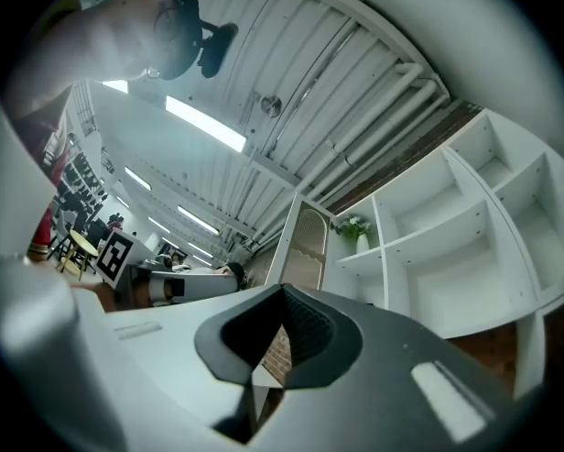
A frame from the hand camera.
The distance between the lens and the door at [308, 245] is 0.66 metres.
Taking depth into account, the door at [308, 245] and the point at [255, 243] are 2.41 metres apart.
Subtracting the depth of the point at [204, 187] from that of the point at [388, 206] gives -1.94 metres.
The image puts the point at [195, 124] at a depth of 1.16 metres.
